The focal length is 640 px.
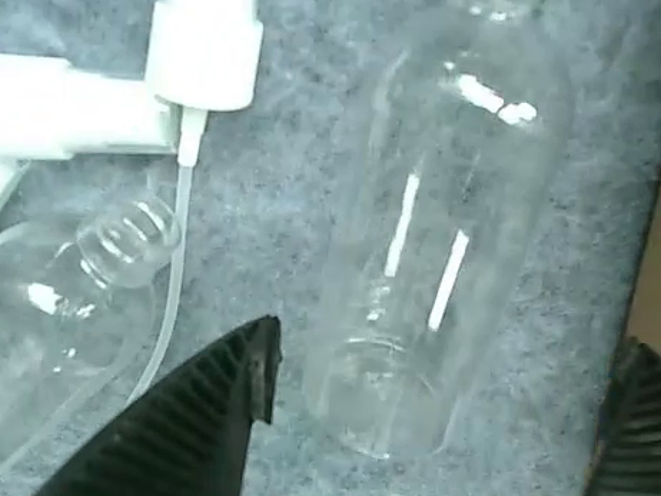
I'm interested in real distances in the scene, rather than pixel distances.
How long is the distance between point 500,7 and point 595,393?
114 millimetres

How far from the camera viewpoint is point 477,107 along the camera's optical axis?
0.15m

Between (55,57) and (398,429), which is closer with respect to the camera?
(55,57)

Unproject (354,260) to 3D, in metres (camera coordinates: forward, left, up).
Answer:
(0.169, -0.006, -0.003)

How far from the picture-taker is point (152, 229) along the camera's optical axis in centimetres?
16.6

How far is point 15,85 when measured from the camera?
0.13m

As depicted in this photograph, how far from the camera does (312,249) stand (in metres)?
0.17

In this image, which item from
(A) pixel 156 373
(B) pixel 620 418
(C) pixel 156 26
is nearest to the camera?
(B) pixel 620 418

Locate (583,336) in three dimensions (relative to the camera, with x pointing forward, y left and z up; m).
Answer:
(0.178, -0.069, -0.024)

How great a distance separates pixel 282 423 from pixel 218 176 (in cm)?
8.3

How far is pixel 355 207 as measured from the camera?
0.530ft

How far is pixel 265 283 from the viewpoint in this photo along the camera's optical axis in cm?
17.4

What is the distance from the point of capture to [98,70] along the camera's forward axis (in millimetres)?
146

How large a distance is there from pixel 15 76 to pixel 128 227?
0.05 meters

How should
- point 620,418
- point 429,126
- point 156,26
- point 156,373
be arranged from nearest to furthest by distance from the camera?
1. point 620,418
2. point 156,26
3. point 429,126
4. point 156,373

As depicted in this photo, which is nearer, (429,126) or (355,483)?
(429,126)

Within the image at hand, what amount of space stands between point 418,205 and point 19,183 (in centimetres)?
9.9

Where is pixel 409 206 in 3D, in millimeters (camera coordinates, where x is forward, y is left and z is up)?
(161, -20, 10)

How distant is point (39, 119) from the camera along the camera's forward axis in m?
0.13

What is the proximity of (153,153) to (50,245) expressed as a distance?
0.143 ft

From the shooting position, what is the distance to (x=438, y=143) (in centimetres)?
15.2

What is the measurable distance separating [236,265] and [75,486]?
0.10m

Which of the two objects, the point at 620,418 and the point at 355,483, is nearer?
the point at 620,418
